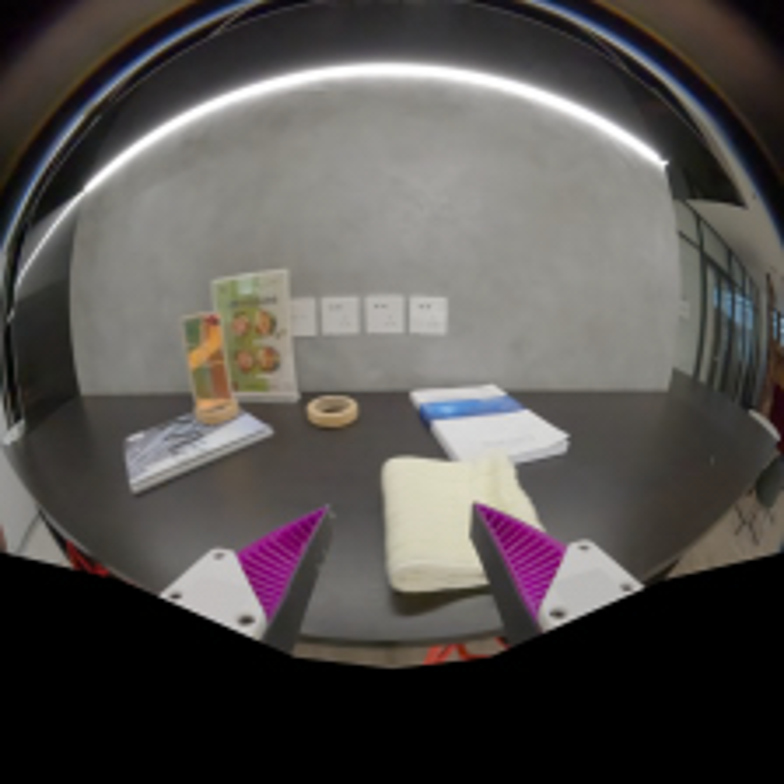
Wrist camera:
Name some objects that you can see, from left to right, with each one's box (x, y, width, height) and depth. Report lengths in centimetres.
1. gray magazine: [126, 413, 147, 81], 42.1 cm
2. tan tape roll: [196, 399, 46, 28], 55.3 cm
3. white wall socket: [290, 298, 28, 38], 68.4 cm
4. tan tape roll: [308, 396, 52, 31], 63.1 cm
5. white wall socket: [322, 298, 38, 38], 69.3 cm
6. white wall socket: [364, 294, 42, 38], 69.3 cm
7. cream folded towel: [382, 455, 160, 137], 32.0 cm
8. white wall socket: [410, 298, 38, 38], 69.6 cm
9. white paper stack: [413, 385, 157, 77], 49.9 cm

